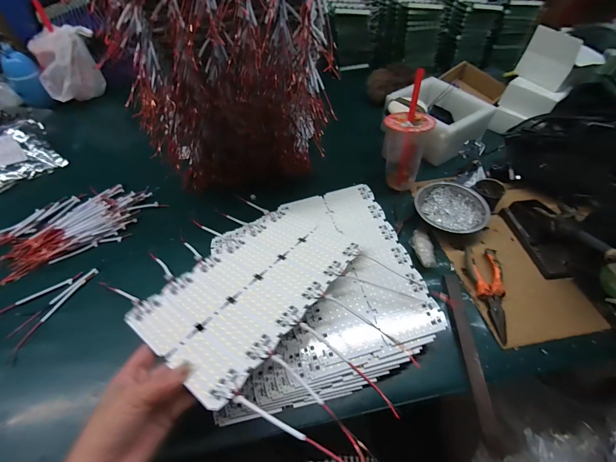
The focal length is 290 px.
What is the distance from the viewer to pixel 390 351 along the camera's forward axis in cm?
38.2

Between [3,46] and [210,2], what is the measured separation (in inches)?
27.96

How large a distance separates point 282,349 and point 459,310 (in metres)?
0.272

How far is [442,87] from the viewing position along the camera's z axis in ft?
2.340

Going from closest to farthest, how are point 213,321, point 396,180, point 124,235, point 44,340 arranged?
point 213,321, point 44,340, point 124,235, point 396,180

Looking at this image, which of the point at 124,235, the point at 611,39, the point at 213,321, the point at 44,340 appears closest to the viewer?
the point at 213,321

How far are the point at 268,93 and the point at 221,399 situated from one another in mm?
458

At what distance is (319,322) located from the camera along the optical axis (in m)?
0.411

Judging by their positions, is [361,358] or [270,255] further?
[270,255]

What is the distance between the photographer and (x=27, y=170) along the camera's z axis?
634 millimetres

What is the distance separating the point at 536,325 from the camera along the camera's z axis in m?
0.433

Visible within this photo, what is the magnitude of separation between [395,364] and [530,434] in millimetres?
315

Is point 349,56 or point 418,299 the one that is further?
point 349,56

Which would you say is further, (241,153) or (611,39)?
(611,39)

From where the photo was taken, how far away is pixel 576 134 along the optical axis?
53.9 centimetres

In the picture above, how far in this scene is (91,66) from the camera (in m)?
0.794

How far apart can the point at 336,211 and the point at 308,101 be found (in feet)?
0.687

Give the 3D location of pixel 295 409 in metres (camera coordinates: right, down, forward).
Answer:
(-0.015, 0.224, 0.365)

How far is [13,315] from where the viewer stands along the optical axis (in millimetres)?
430

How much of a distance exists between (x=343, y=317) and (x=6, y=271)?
1.802 feet

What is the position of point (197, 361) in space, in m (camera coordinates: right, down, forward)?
(-0.121, 0.143, 0.320)

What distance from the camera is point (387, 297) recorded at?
0.422 metres

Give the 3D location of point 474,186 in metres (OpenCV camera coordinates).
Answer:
(0.325, -0.088, 0.569)
